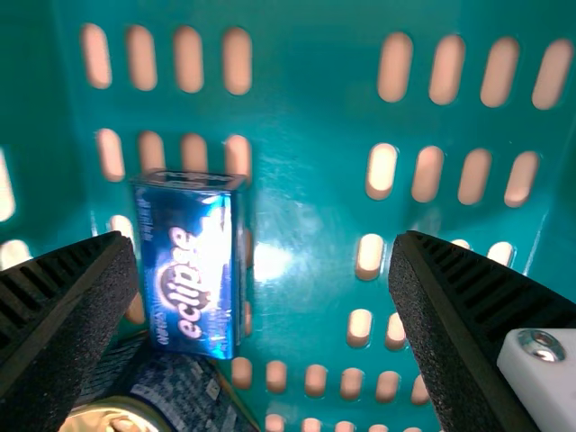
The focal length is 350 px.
less depth (the dark-labelled can at (193, 391) vs point (199, 39)): point (199, 39)
distance from camera to point (431, 190): 5 inches
point (395, 331) or point (281, 153) in front: point (281, 153)
lens-to-point (429, 31) distance: 5 inches
camera depth of point (461, 77): 5 inches
estimated depth of point (414, 57): 5 inches
point (199, 39) to the dark-labelled can at (193, 391) dist: 6 inches
